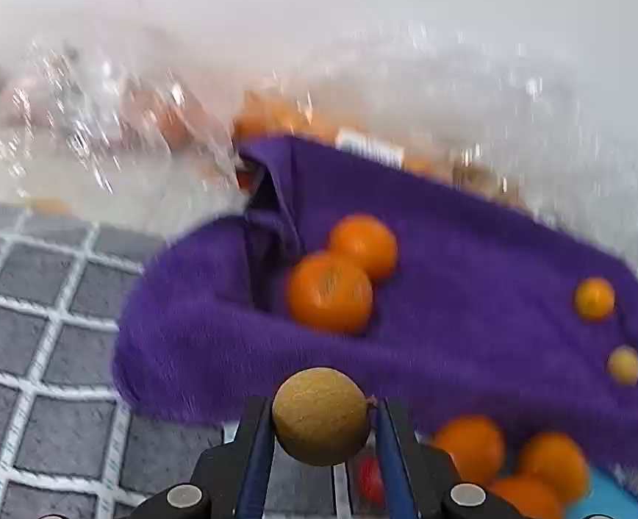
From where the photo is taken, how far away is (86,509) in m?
0.117

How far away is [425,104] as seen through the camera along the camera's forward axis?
1.312 ft

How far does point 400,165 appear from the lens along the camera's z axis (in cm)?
35.7

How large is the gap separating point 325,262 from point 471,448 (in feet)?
0.344

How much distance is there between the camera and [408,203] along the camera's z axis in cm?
33.5

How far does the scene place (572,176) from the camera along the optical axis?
0.411 meters

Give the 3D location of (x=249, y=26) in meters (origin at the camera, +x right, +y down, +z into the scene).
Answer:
(-0.067, -0.227, 0.393)

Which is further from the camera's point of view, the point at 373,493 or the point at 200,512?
the point at 373,493

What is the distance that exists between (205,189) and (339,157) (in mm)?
118

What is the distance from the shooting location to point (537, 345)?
25.9cm

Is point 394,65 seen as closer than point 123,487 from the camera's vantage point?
No

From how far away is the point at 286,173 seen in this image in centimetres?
28.1

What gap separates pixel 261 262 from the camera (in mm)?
218

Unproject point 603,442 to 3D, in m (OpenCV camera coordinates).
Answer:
(0.146, 0.090, 0.183)

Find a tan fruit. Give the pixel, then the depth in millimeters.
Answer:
[321,417], 105 millimeters

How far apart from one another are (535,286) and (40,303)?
32.5 centimetres

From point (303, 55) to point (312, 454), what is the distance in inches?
15.48

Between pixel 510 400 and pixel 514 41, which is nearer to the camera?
pixel 510 400
